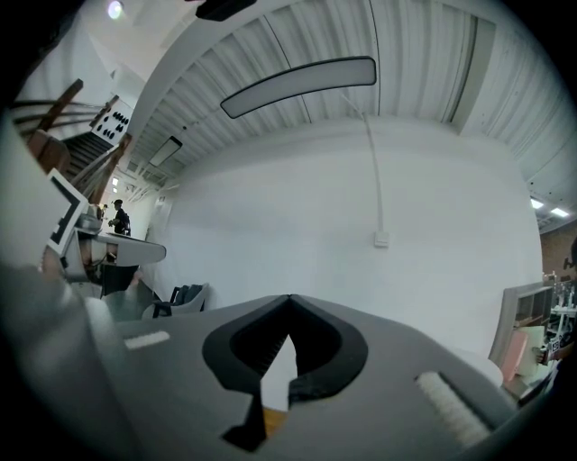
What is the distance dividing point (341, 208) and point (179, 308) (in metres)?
1.306

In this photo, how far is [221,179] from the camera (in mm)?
1438

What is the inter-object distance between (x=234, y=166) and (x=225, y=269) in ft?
3.716

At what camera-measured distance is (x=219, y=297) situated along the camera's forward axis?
3.305 ft

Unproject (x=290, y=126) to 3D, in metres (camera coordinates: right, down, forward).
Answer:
(-0.012, -1.119, 1.275)

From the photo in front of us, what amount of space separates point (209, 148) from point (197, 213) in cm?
107.8

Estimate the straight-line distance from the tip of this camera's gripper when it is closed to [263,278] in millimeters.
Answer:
880

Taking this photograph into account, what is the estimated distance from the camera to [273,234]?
981 mm

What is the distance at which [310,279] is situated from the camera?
0.802 metres

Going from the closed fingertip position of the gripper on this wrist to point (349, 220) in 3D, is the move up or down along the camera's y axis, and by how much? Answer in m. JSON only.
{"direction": "up", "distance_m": 0.110}

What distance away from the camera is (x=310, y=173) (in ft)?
3.331

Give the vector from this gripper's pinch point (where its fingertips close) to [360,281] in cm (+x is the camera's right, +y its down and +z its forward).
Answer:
(39.4, 24.4, 59.1)

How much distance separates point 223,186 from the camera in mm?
1382

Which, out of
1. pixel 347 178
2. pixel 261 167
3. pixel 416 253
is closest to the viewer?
pixel 416 253

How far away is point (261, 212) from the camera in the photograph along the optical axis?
1.078m

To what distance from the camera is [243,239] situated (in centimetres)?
106.7

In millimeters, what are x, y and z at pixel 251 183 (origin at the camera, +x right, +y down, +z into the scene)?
(-376, -434, 1219)

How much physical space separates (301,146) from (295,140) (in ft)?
0.448

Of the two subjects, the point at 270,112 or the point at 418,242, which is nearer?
the point at 418,242

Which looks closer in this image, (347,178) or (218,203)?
(347,178)

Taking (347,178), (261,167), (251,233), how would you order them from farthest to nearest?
(261,167) > (251,233) > (347,178)

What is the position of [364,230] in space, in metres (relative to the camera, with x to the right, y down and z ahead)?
(0.440, 0.006, 0.765)

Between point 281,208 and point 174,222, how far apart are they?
1.788 metres

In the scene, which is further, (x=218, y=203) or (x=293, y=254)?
(x=218, y=203)

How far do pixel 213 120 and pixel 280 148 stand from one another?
948 mm

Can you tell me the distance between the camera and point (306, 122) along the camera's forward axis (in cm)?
118.9

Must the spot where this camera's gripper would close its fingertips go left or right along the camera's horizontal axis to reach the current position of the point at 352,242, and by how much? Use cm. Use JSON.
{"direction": "right", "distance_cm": 36.8}
